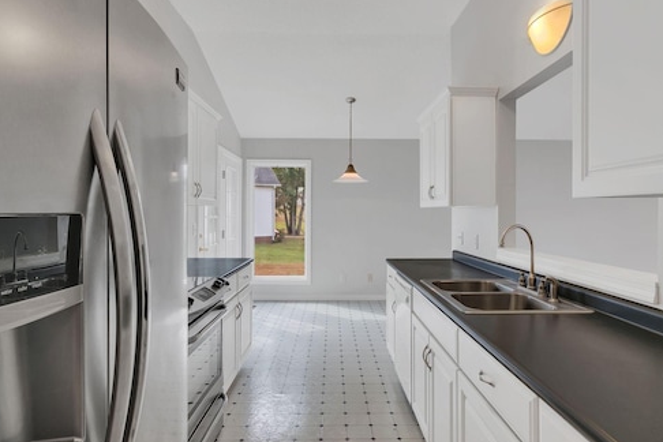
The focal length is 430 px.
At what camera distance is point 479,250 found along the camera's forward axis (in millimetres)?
3078

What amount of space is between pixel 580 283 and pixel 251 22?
3.33 meters

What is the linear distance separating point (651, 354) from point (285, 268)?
548 cm

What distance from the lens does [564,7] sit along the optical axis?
191cm

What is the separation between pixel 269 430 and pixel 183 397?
1457 millimetres

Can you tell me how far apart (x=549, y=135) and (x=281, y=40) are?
3.64 meters

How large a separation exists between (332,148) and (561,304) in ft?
15.8

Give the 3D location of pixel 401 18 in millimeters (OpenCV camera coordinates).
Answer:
(599, -1718, 3583)

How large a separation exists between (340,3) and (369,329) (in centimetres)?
325

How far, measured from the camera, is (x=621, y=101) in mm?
1143

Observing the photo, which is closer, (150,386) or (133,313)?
(133,313)

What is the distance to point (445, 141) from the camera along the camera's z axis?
283 cm

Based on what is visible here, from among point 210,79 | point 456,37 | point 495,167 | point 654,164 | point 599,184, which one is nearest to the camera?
point 654,164

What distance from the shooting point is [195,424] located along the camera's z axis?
6.63ft

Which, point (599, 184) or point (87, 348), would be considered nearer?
point (87, 348)

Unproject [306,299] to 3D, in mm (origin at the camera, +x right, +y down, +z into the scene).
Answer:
(-363, 1151, 6267)

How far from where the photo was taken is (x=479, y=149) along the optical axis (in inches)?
109

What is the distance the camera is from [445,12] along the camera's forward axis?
3.49 meters

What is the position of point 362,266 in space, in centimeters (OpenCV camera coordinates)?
(46, 68, 631)

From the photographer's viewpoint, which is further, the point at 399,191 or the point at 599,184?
the point at 399,191

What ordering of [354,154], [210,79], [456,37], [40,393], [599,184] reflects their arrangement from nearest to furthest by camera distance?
[40,393] < [599,184] < [456,37] < [210,79] < [354,154]

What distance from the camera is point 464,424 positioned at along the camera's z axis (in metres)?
1.53

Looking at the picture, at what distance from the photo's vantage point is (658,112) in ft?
3.30
